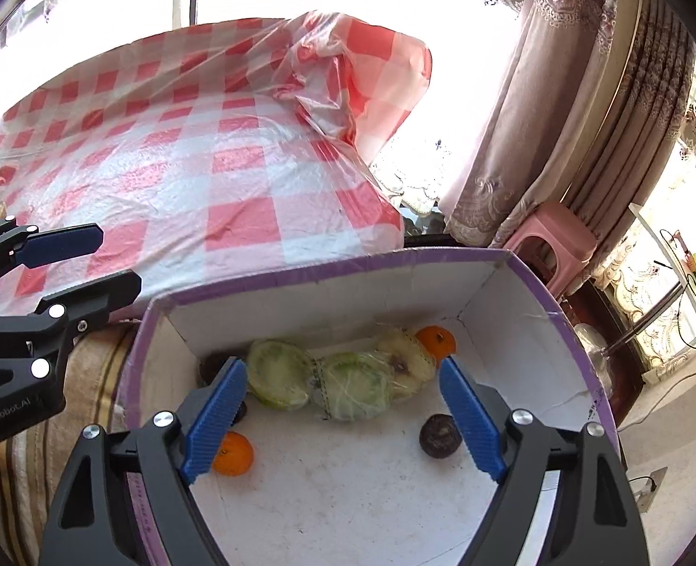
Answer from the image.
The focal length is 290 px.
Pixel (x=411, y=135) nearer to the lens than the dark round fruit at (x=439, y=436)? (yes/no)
No.
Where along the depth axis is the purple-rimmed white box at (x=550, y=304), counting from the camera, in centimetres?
21.0
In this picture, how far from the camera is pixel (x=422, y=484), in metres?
0.203
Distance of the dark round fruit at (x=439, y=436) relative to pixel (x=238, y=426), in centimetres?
17.5
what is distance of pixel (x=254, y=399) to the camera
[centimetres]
23.1
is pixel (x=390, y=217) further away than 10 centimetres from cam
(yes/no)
Yes.
